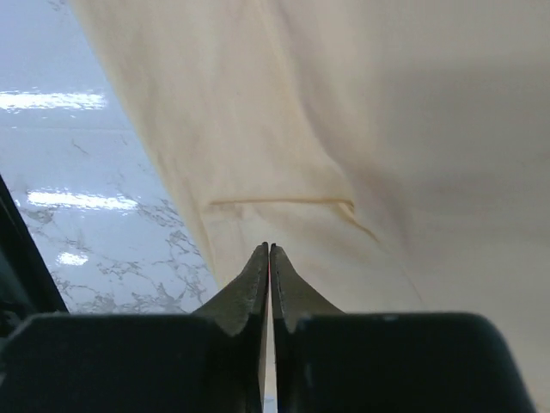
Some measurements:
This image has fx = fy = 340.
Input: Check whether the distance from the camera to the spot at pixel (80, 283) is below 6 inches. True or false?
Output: false
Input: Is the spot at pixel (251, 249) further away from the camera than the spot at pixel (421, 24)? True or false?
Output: true
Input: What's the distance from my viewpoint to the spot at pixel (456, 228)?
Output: 7.4 inches
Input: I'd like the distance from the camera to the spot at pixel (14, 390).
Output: 1.2 inches
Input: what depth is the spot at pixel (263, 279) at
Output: 4.4 inches
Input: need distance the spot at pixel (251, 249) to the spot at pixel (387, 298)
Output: 3.8 inches
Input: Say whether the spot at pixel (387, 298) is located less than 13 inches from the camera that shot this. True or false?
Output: true
